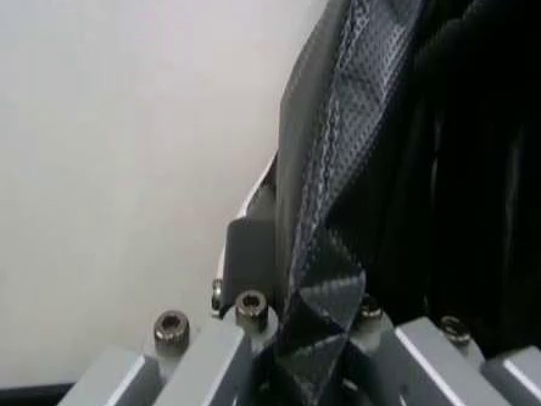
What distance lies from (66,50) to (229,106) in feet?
0.490

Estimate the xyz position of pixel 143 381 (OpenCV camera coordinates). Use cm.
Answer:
(-2.5, 2.7, 7.7)

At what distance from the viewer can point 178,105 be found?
371mm

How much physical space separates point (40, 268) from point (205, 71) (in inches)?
9.58

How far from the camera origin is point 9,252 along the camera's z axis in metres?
0.401

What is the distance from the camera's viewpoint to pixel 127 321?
45.8 centimetres

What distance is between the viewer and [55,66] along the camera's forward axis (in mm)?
341

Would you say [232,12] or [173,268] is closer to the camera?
[232,12]

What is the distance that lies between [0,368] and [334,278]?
1.708 feet

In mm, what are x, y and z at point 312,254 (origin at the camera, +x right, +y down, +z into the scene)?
(9, 9, 89)

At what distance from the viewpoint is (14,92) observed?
0.342 m

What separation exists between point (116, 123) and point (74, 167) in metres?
0.056

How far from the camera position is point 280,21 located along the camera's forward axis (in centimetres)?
35.7

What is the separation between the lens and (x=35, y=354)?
456 millimetres

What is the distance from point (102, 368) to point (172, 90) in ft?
1.027

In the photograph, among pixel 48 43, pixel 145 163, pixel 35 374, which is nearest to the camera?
pixel 48 43

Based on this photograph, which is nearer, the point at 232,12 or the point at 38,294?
the point at 232,12

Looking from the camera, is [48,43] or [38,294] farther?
[38,294]

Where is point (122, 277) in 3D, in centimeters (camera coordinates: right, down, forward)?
(-16.6, 6.3, 43.3)

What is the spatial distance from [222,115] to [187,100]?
35mm

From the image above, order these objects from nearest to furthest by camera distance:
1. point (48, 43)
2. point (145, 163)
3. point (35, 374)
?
point (48, 43)
point (145, 163)
point (35, 374)

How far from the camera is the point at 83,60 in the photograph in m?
0.343

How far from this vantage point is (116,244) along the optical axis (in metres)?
0.416
